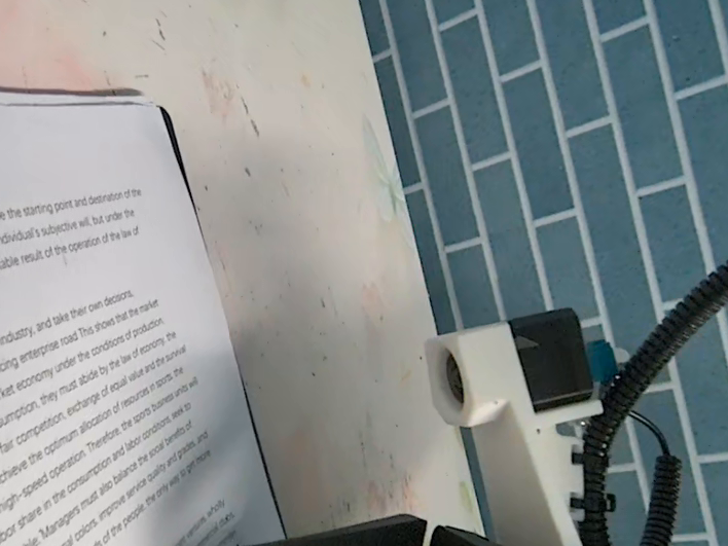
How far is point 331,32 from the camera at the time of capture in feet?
1.773

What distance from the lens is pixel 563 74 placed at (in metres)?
0.667

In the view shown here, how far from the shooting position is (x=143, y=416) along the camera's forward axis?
0.749 feet

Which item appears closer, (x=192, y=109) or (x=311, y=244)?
(x=192, y=109)

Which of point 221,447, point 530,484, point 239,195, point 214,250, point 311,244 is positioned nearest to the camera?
point 530,484

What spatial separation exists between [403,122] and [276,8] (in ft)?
0.937

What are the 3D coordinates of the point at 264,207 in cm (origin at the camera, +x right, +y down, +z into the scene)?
(-5.5, -3.1, 36.2)

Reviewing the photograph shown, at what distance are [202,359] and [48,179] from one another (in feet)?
0.302

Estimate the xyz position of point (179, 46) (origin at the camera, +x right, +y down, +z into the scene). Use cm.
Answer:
(-8.7, -9.6, 31.4)

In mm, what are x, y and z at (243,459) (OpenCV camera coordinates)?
(-53, 74, 282)

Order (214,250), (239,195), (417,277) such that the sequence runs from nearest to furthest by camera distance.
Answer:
(214,250)
(239,195)
(417,277)

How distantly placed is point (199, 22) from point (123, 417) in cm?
20.0

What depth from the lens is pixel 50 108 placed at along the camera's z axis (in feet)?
0.727

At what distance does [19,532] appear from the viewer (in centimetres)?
16.8

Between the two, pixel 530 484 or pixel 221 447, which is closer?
pixel 530 484

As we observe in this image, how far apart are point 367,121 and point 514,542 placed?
0.397m

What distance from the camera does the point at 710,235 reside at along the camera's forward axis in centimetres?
63.9

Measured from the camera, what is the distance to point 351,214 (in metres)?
0.487

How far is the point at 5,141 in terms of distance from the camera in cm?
19.8

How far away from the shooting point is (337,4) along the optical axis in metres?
0.572

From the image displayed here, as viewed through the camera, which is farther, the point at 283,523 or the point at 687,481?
the point at 687,481

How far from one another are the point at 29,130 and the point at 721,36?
585 mm

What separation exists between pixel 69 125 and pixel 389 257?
13.52 inches
